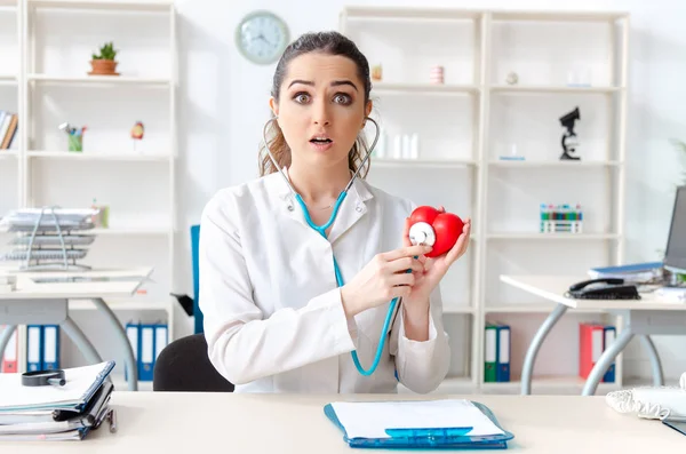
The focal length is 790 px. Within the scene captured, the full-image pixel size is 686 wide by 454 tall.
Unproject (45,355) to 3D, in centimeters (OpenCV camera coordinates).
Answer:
(-162, 69, 426)

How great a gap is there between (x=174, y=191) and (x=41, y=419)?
3.33 m

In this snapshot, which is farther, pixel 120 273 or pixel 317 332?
pixel 120 273

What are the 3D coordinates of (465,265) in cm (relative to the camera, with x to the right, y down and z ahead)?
(73, 23, 468)

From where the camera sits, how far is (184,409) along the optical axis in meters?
1.24

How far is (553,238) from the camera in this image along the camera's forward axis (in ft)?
15.0

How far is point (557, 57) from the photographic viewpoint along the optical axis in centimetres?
467

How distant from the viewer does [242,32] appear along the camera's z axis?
449 centimetres

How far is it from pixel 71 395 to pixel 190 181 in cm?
346

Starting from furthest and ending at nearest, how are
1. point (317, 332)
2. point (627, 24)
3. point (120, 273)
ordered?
point (627, 24), point (120, 273), point (317, 332)

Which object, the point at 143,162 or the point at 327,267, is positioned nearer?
the point at 327,267

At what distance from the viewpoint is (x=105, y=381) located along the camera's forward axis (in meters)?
1.27

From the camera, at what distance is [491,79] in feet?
15.2

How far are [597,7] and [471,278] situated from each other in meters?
1.76

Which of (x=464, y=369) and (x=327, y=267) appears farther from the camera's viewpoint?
(x=464, y=369)

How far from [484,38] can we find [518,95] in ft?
1.48

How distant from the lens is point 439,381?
1525mm

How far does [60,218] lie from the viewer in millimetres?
3131

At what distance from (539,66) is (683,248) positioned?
1.84 m

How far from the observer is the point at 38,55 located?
442cm

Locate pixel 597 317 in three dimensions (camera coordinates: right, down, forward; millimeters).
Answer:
(1551, 551, 4789)

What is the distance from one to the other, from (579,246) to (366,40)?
5.80 ft

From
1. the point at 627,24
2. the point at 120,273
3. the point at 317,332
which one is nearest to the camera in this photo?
the point at 317,332
